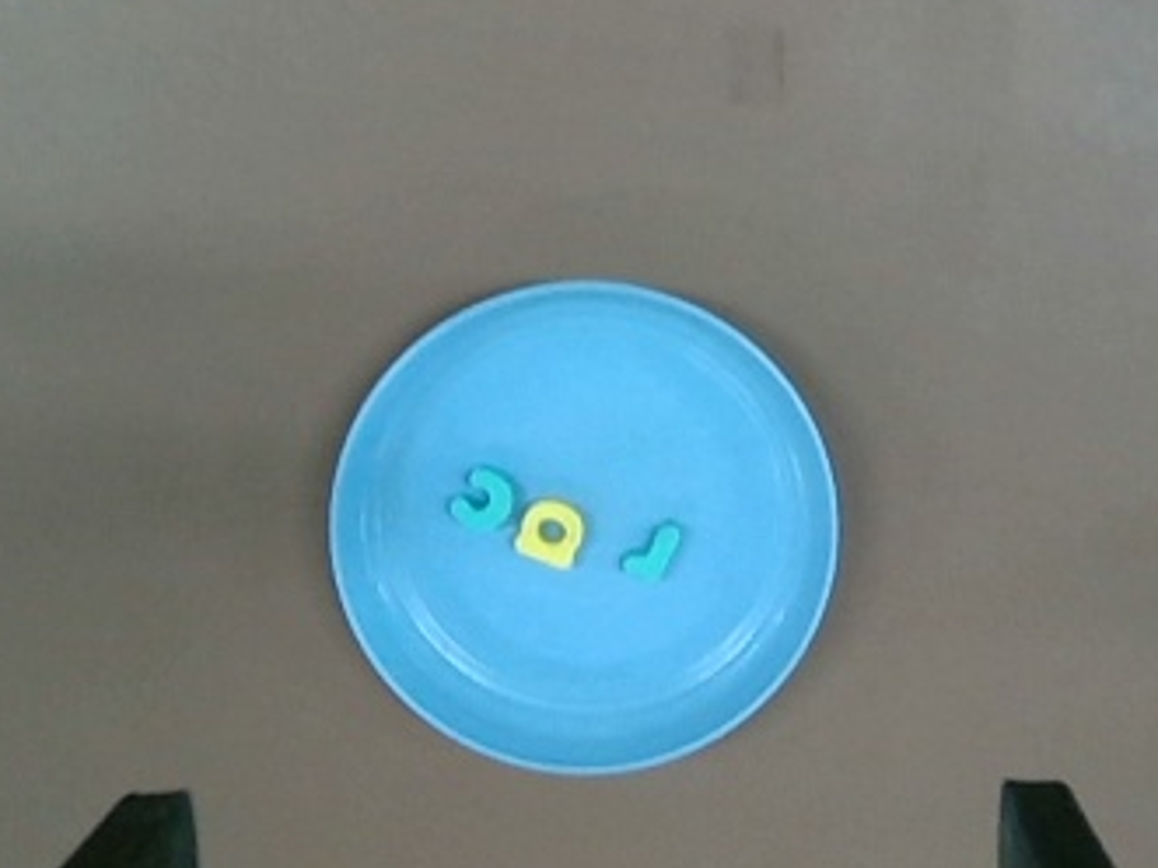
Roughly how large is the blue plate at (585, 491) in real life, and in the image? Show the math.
Real size ≈ 19.8 cm
Edges: (330, 526), (837, 526)
Apparent size = 837 - 330 = 507 px
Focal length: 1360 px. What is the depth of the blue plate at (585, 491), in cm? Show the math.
Depth = focal length * real size / apparent size = 1360 * 19.8 / 507 = 53.1 cm
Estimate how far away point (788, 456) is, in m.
0.545
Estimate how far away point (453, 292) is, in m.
0.542
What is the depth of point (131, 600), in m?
0.553
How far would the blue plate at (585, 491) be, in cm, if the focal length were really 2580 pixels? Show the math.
Depth = focal length * real size / apparent size = 2580 * 19.8 / 507 = 100.8 cm
